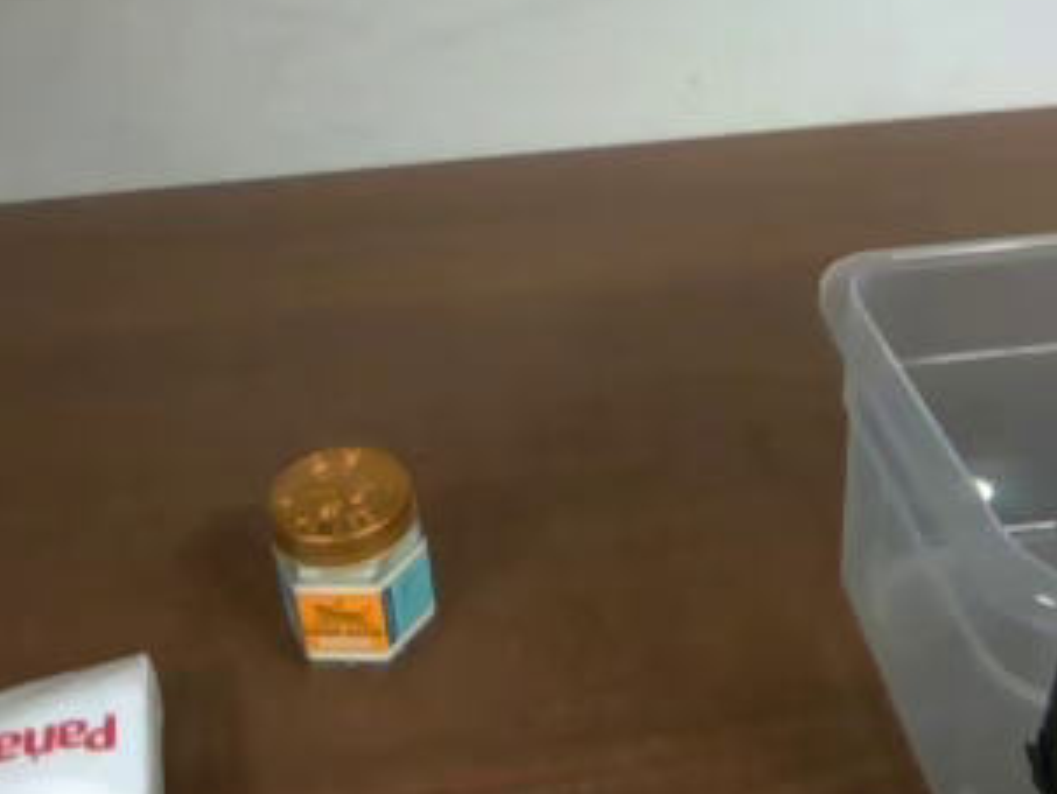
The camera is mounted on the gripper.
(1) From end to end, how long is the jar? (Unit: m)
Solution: Roughly 0.059 m.
